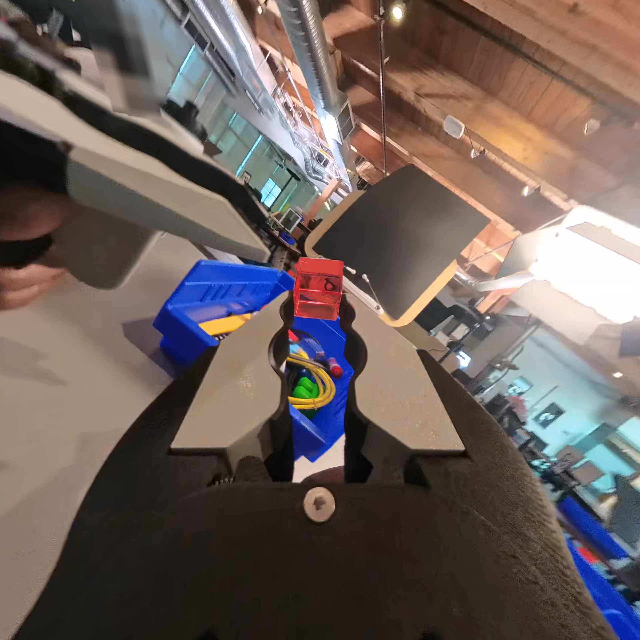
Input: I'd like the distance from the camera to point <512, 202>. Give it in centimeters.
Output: 392 centimeters
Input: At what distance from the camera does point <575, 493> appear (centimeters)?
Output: 338 centimeters
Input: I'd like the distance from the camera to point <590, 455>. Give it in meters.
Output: 4.38 meters
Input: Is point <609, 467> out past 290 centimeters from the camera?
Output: Yes
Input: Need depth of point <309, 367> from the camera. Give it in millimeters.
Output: 397 millimeters
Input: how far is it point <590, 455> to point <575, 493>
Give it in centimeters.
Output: 156 centimeters
